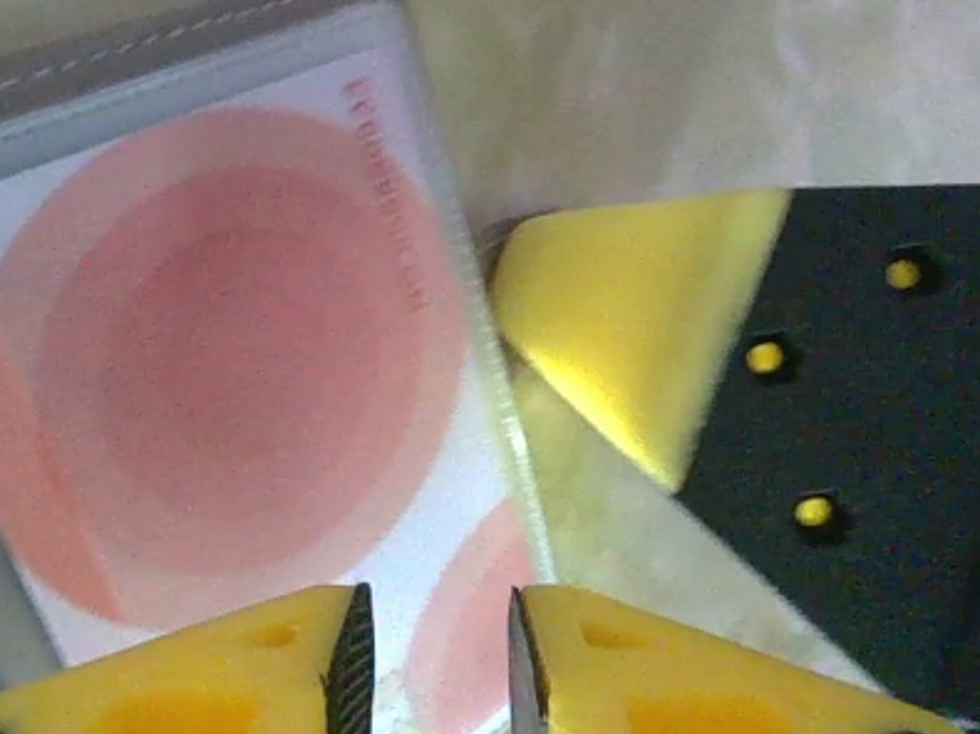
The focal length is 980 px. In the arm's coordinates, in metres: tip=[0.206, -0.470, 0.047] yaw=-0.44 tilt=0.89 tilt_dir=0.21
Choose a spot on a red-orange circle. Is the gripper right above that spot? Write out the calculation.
Red-orange circle: pixel (217, 348)
Spot straight below the gripper: (320, 529)
Offset right in the image ≈ -0.013 m
Offset up in the image ≈ 0.021 m
Image right, in the arm's axes = (cos(yaw), sin(yaw)) = (cos(-0.44), sin(-0.44)) = (0.905, -0.426)
Image up, in the arm's axes = (-sin(yaw), cos(yaw)) = (0.426, 0.905)
Move = offset right × image right + offset up × image up = -0.013 × (0.905, -0.426) + 0.021 × (0.426, 0.905) = (-0.003, 0.025) m
Target = tip + move = (0.206, -0.470) + (-0.003, 0.025) = (0.203, -0.445) m
Distance to move = √((-0.003)² + 0.025²) = 0.025 m
Lined up (within 0.02 m)? 0.025 ≥ 0.02, so no
